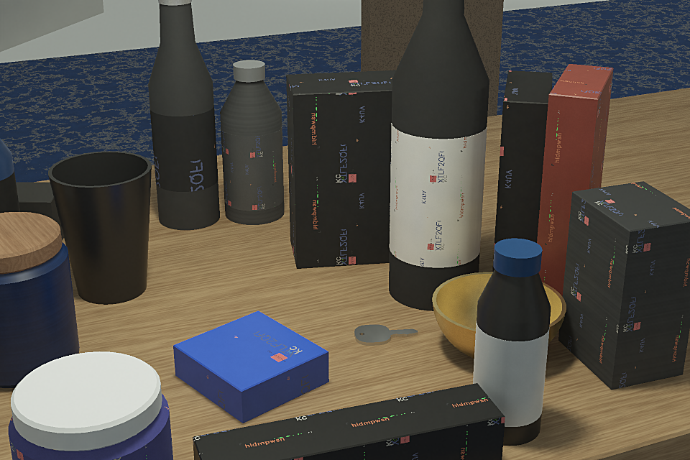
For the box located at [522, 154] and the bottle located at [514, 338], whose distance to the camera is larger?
box
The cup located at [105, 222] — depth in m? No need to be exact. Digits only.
0.85
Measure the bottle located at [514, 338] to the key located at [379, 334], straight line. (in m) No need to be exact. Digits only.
0.18
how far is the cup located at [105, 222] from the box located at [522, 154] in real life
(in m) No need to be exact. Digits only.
0.34
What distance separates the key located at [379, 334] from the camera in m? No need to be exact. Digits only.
0.84
